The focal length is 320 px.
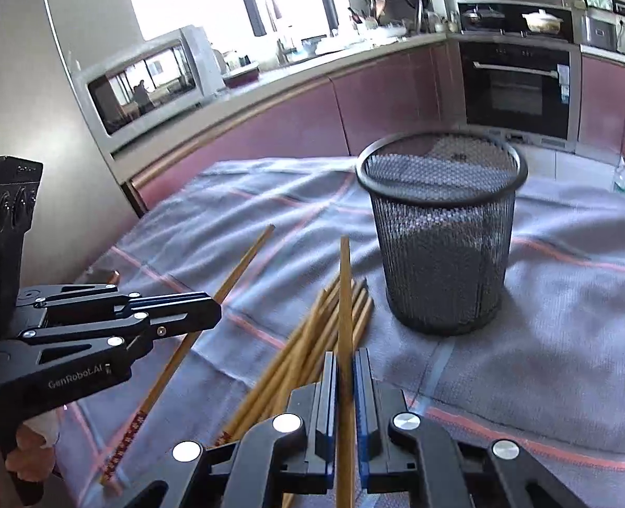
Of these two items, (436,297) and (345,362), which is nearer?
(345,362)

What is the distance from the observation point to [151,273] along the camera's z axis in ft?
1.094

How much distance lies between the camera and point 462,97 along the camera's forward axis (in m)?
1.902

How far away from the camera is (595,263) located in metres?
0.173

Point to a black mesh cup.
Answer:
[440,244]

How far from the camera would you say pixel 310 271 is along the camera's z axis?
0.259 metres

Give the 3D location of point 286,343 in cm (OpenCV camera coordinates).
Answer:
(-1.7, 5.8, 20.3)

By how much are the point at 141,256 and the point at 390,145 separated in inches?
13.06

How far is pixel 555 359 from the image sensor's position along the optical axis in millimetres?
139

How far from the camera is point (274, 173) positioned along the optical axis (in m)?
0.421

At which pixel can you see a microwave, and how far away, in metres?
(147, 82), 0.688 metres

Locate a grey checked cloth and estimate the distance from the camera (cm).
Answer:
[602, 318], 14.3 cm

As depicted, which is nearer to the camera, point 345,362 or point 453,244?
point 345,362

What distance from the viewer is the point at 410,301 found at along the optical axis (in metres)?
0.182

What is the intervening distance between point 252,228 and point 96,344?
0.233 m

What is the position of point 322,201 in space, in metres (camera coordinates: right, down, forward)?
(0.010, -0.056, 0.337)

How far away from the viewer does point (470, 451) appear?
5.9cm

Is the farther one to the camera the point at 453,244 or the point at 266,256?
the point at 266,256

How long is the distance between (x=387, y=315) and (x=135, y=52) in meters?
0.879

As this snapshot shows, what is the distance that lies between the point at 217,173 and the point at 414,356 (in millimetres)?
429
